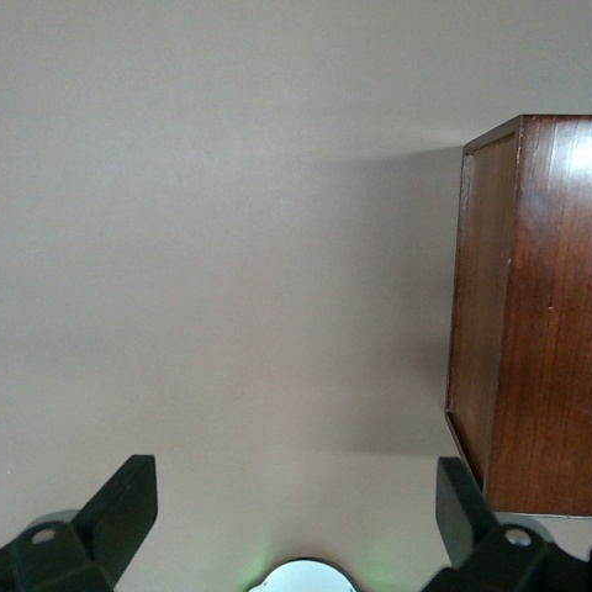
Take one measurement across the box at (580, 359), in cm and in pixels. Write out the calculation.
True span ≈ 34.0 cm
Edge pixels: (580, 116), (580, 514)
Apparent span = 514 − 116 = 398 px
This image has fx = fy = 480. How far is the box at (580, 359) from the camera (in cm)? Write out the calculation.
Depth = focal length × true span ÷ apparent span = 480 × 34.0 ÷ 398 = 41.0 cm
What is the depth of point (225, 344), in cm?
63.8
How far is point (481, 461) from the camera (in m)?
0.45
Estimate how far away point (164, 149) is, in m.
0.59
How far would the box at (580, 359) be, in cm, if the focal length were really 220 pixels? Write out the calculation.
Depth = focal length × true span ÷ apparent span = 220 × 34.0 ÷ 398 = 18.8 cm
